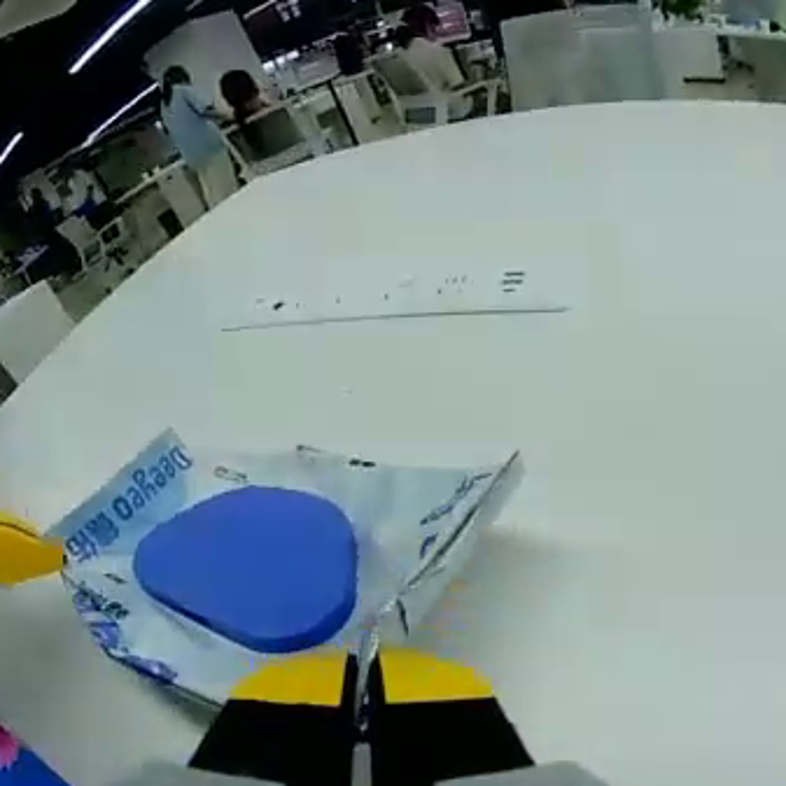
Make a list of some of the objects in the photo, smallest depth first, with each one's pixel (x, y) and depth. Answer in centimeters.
1. blue plastic object: [267, 570]; 16.8 cm
2. white office chair: [418, 103]; 219.1 cm
3. white office chair: [271, 141]; 231.0 cm
4. white office chair: [115, 243]; 412.3 cm

